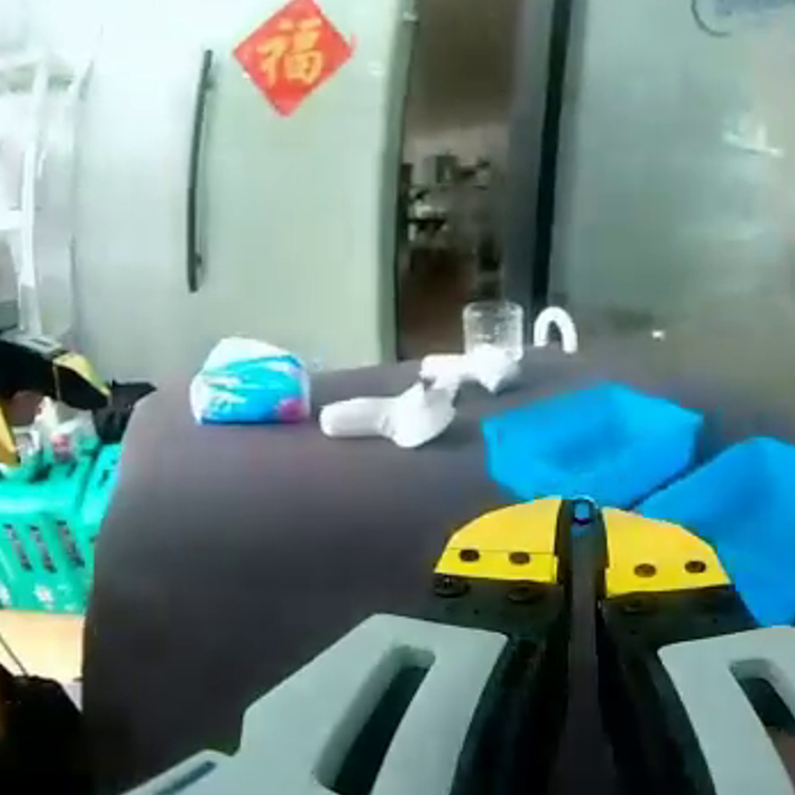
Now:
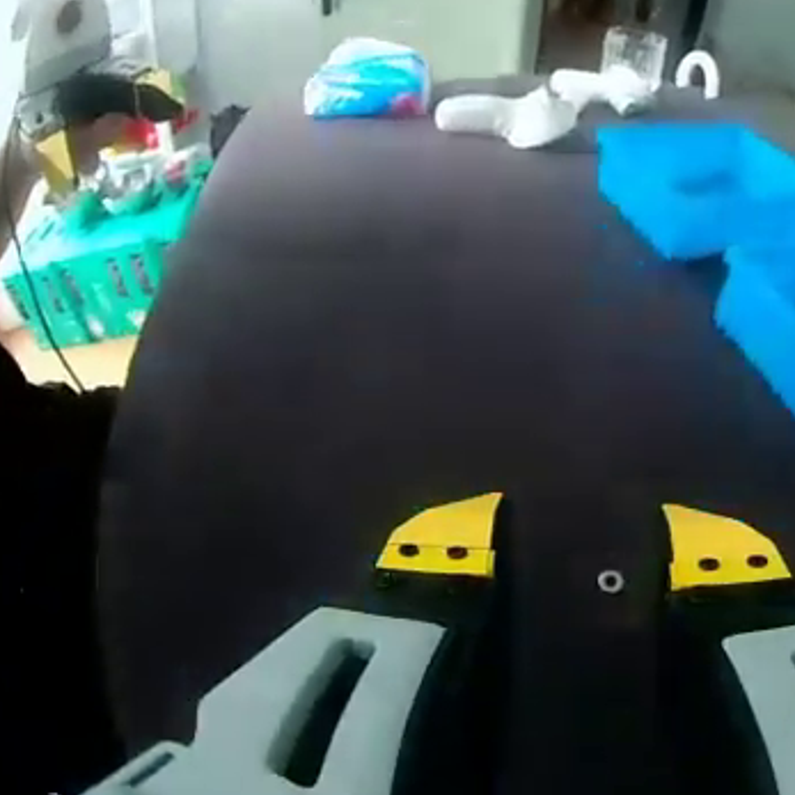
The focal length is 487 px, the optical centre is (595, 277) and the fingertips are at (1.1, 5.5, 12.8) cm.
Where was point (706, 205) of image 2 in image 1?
[598, 467]
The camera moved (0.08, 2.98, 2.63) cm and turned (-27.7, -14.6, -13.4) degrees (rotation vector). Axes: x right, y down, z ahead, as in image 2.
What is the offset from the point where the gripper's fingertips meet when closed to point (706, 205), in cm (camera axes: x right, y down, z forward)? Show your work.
Match in image 1: (598, 467)
Lens distortion: too large to triangulate
Depth ≈ 31.3 cm
Right of the camera ≈ 7.4 cm
Down from the camera ≈ -4.8 cm
Offset = (right, down, depth) − fingertips = (7.4, -4.8, 31.3) − (1.1, 5.5, 12.8) = (6.3, -10.3, 18.5) cm
If I closed now, would that point be between the fingertips? no
